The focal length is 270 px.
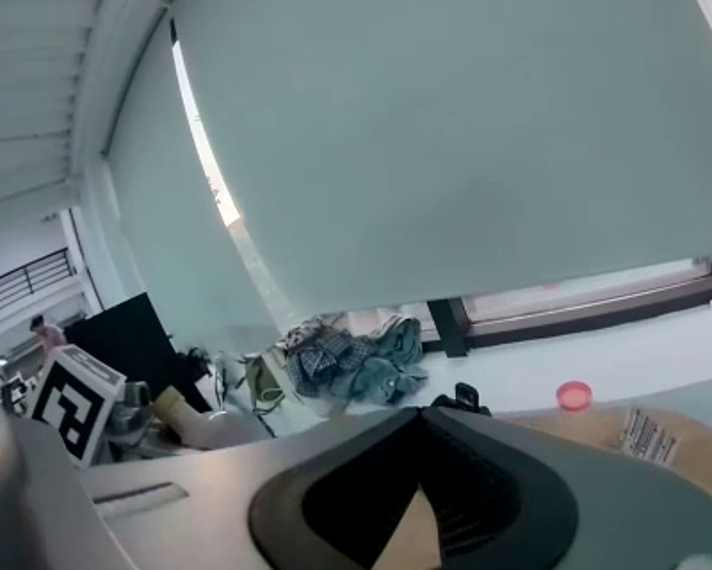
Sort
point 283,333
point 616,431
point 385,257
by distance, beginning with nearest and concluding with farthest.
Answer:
point 616,431, point 385,257, point 283,333

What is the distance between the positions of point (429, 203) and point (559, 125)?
1.253ft

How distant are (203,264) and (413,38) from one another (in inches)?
59.99

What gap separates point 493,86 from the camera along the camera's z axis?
47.6 centimetres

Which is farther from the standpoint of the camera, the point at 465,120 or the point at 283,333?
the point at 283,333

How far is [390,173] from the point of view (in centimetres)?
72.2

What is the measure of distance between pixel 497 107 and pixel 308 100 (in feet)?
1.94

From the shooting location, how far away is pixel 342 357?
857 millimetres

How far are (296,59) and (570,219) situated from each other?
968mm

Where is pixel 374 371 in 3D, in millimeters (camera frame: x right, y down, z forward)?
(55, 280, 849)

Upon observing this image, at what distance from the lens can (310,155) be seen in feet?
2.81

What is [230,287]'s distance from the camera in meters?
1.46

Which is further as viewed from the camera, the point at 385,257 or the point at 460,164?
the point at 385,257

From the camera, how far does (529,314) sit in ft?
2.58

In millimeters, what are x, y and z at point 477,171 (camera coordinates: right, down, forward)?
(292, -282, 579)

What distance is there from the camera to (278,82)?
81.5 centimetres

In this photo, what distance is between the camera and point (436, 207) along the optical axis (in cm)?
68.1

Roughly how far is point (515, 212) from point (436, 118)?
31.5 cm

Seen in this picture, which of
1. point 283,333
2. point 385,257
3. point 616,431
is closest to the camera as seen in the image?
point 616,431

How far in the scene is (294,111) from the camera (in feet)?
2.70

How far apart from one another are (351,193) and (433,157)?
0.949 feet

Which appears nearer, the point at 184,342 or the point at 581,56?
the point at 581,56

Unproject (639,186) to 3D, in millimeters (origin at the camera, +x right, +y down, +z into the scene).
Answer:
(605, -219, 356)
